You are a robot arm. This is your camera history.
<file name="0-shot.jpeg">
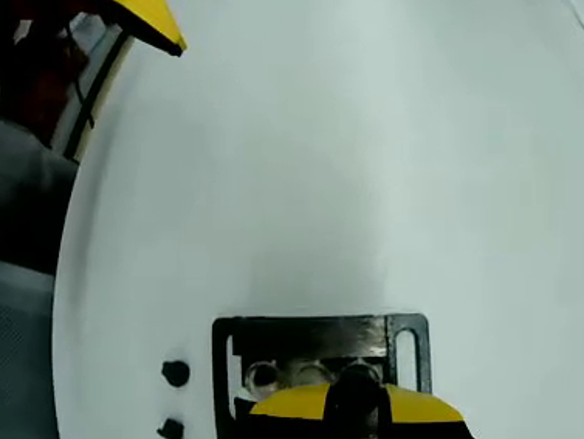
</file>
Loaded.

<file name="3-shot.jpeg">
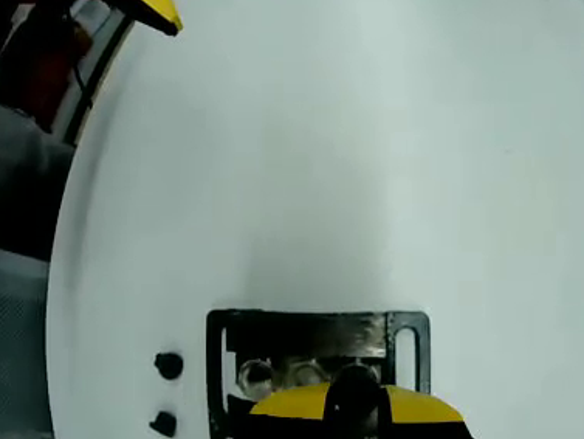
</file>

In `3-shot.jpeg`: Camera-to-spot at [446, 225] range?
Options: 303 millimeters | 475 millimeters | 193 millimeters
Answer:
193 millimeters
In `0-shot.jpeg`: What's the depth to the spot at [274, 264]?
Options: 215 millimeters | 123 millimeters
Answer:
215 millimeters
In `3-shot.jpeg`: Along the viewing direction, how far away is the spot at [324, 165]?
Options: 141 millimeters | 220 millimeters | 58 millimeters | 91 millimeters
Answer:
220 millimeters
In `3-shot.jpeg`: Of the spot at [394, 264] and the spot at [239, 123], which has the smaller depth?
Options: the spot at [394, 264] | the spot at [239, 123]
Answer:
the spot at [394, 264]
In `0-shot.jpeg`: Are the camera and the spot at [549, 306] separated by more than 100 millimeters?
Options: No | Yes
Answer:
Yes
